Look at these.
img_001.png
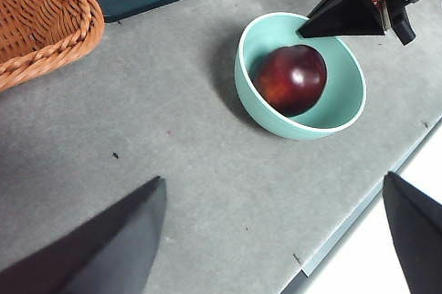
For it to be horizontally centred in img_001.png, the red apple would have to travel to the left.
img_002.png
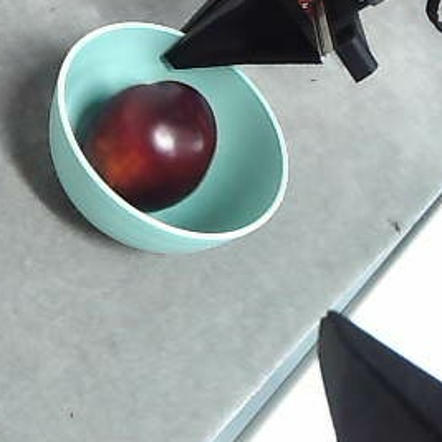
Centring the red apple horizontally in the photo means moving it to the right.
